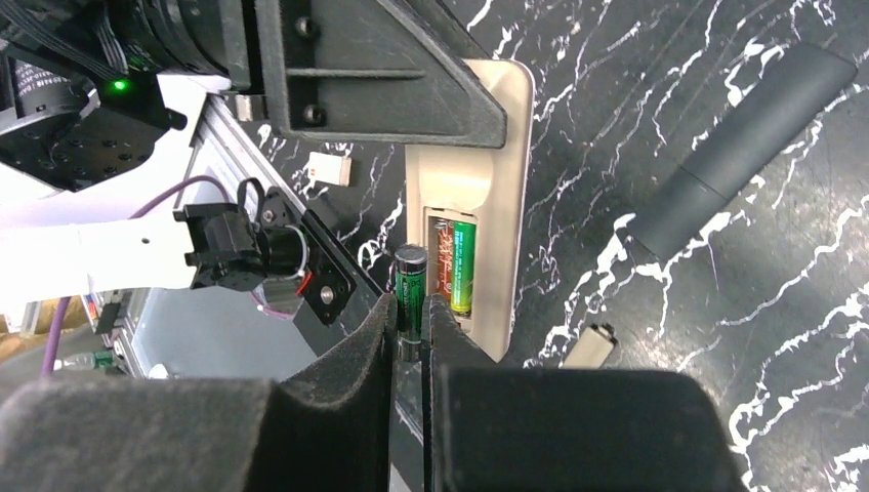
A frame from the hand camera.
gripper opening for the long black bar (centimeters) = 4
range to the long black bar (centimeters) = 28
measured depth of the dark green battery (centimeters) = 14
